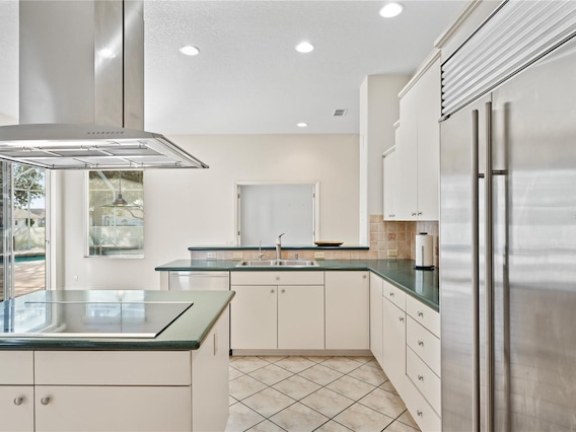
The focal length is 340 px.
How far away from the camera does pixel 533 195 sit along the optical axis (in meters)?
0.84

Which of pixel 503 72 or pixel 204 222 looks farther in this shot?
pixel 204 222

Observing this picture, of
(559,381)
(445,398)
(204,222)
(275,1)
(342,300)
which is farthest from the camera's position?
(204,222)

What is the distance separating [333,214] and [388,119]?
2625 millimetres

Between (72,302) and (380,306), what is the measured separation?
7.37 feet

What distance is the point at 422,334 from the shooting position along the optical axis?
1997mm

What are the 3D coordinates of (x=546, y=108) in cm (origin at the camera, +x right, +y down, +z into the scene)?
(60, -25, 81)

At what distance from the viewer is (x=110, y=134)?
1430 mm

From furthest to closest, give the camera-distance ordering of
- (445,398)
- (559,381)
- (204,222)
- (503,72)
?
(204,222), (445,398), (503,72), (559,381)

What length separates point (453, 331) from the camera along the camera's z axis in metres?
1.26

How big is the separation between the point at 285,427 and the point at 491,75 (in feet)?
7.26

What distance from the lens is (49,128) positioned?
4.59ft

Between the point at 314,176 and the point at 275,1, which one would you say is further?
the point at 314,176

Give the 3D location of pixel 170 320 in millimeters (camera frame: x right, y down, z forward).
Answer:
(-519, 465, 1519)

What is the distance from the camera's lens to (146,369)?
128 centimetres

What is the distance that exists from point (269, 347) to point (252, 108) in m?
3.10

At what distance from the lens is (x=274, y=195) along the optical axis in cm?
643

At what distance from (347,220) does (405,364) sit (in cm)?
395

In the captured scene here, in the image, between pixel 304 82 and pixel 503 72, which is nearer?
pixel 503 72

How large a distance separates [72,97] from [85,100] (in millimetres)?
59

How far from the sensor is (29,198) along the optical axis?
5.28 metres

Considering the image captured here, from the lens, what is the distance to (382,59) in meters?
3.32

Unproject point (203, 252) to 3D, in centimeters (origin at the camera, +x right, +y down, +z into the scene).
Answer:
(-96, 41, 387)
